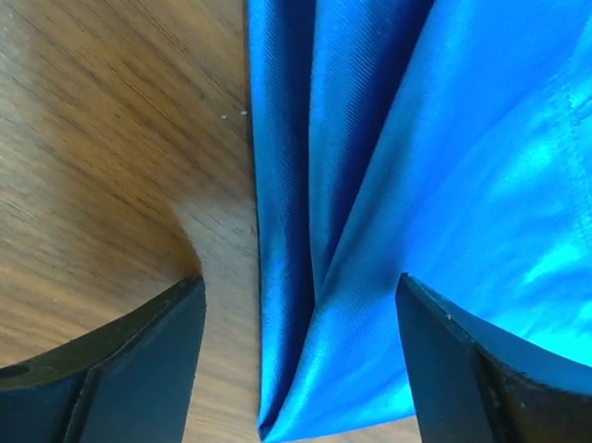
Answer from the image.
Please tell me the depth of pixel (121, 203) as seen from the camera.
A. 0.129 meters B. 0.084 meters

A

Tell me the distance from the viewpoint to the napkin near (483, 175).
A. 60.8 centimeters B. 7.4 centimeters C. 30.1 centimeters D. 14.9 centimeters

D

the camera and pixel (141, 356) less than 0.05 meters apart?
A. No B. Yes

A

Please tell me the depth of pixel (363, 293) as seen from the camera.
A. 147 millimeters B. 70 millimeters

A

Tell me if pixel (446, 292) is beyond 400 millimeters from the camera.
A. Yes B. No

B

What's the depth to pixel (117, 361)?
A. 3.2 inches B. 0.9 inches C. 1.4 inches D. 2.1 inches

A

